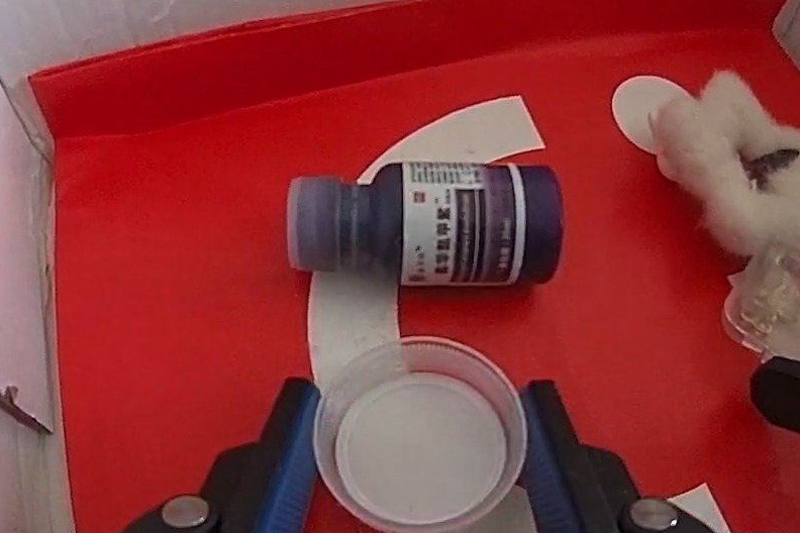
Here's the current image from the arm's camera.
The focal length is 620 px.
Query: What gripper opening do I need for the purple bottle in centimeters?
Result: The real-world width of the purple bottle is close to 2.6 cm.
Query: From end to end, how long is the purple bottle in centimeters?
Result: The longest side of the purple bottle is approximately 5.6 cm.
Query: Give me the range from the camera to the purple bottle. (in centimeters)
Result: Relative to the camera, the purple bottle sits at a depth of 12.1 cm.
